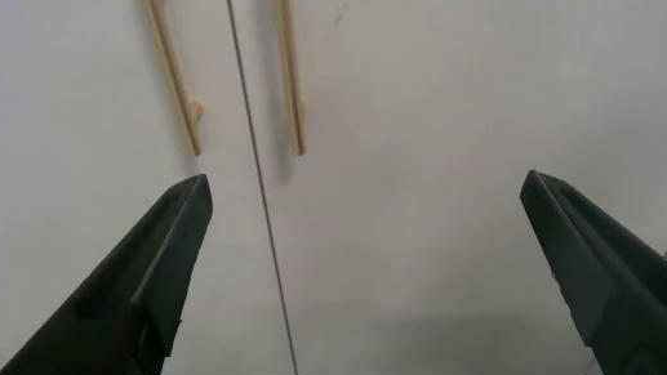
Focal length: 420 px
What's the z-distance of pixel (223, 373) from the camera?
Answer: Pixel (223, 373) lies at roughly 56.4 cm from the camera.
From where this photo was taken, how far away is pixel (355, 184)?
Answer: Pixel (355, 184) sits 35.6 cm from the camera.
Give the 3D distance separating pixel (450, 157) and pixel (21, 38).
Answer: Going straight from pixel (450, 157) to pixel (21, 38) covers 31.4 cm.
